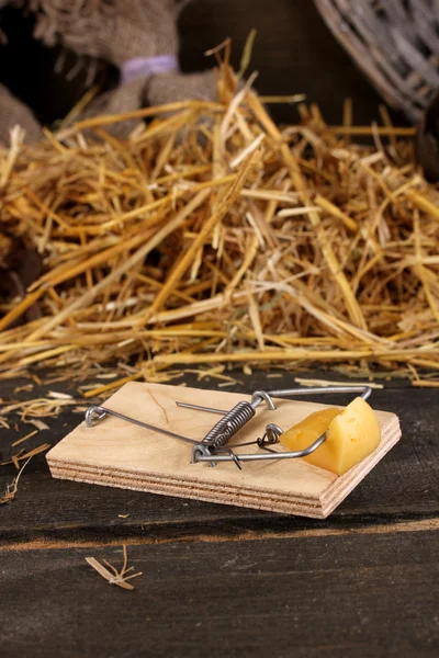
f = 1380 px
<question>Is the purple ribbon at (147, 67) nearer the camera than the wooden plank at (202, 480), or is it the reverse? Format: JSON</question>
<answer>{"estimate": "wooden plank"}</answer>
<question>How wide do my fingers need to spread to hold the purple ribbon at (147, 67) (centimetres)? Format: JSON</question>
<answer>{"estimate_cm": 1.1}</answer>
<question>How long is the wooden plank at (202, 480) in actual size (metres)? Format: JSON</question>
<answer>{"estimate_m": 0.104}</answer>
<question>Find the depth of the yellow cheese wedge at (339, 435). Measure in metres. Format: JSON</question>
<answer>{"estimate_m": 0.430}</answer>
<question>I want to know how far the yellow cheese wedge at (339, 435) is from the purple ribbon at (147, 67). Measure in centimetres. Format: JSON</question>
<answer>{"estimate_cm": 43.3}</answer>
